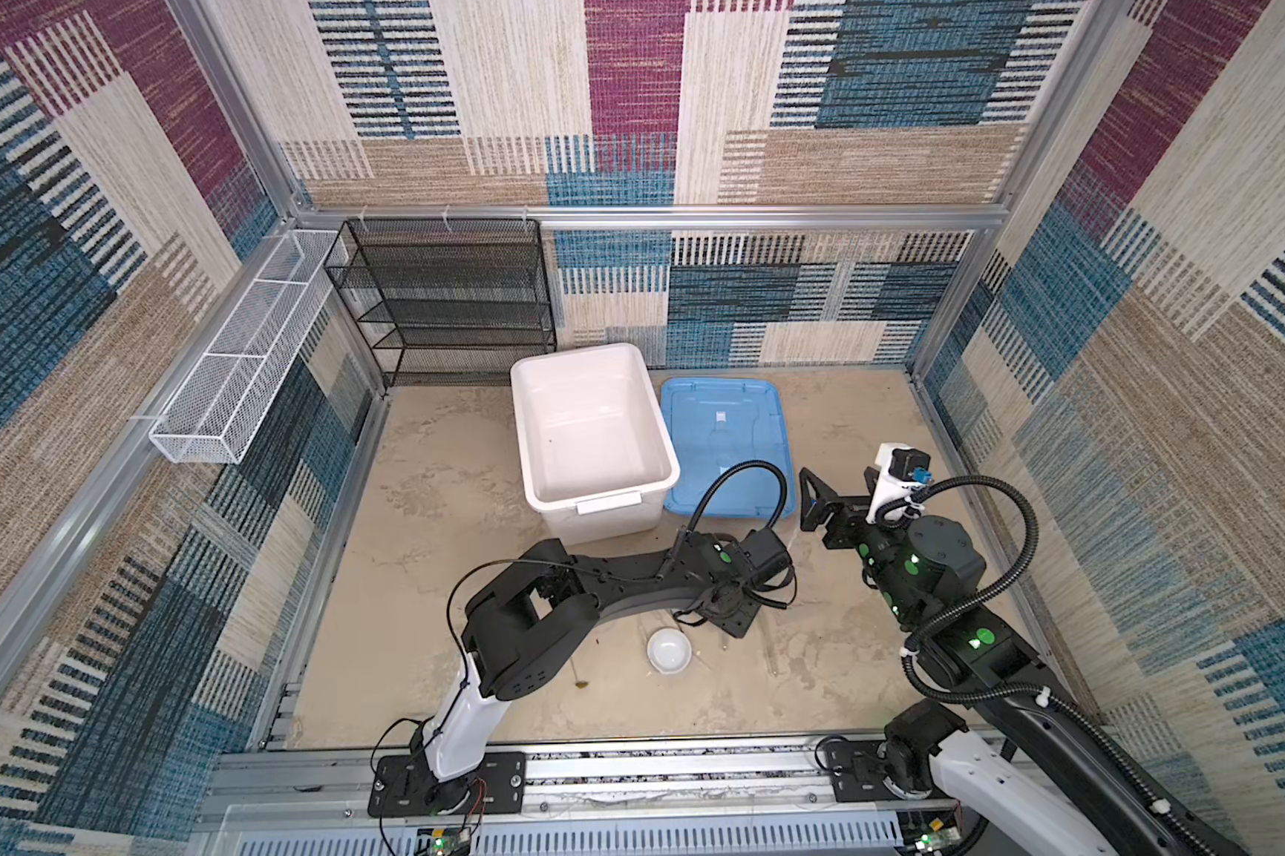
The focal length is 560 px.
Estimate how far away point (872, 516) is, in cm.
63.1
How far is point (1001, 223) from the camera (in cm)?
97.8
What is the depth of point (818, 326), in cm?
121.1
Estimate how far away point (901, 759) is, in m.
0.661
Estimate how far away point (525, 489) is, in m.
0.843
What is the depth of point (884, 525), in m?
0.624
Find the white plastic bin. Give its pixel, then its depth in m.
(598, 463), 1.070 m
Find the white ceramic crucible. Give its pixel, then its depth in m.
(669, 650), 0.844 m
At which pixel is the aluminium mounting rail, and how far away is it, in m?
(782, 776), 0.761 m
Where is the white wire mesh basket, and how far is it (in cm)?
(285, 287), 89.7 cm
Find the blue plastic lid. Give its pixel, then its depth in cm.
(708, 426), 113.9 cm
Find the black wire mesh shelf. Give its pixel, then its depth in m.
(435, 302), 1.123 m
